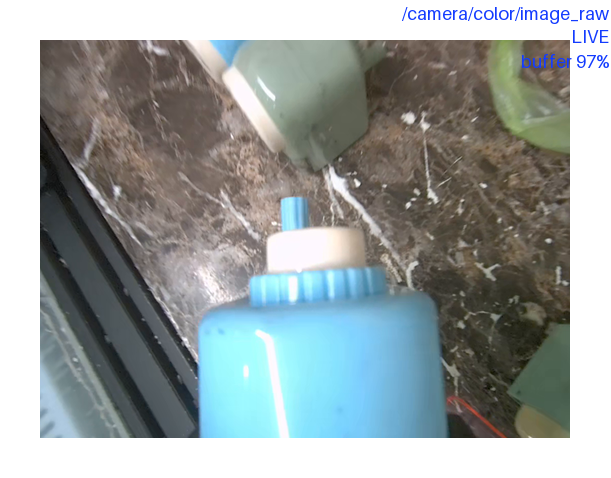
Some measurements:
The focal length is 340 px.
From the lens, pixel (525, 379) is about 18.1 cm away.
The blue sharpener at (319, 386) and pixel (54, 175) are 31.9 cm apart.
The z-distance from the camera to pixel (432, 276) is 21.9 cm.
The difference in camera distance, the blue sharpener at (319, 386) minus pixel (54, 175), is -23.3 cm.
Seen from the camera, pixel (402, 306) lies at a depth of 6.8 cm.
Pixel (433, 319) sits 7.3 cm from the camera.
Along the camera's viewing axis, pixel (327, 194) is 24.5 cm out.
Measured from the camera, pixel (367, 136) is 24.5 cm away.
